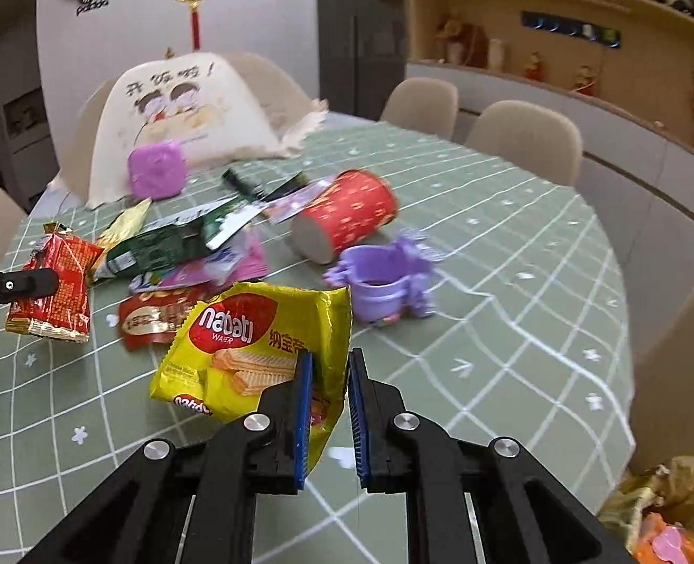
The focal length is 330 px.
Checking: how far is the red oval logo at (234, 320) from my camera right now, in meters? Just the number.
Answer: 0.15
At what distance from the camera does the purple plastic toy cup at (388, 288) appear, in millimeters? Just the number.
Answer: 216
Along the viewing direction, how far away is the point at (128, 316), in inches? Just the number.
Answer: 8
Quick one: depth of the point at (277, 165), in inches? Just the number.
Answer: 20
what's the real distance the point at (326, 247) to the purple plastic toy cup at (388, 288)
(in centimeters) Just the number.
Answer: 8
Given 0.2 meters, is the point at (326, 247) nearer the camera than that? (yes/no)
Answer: no
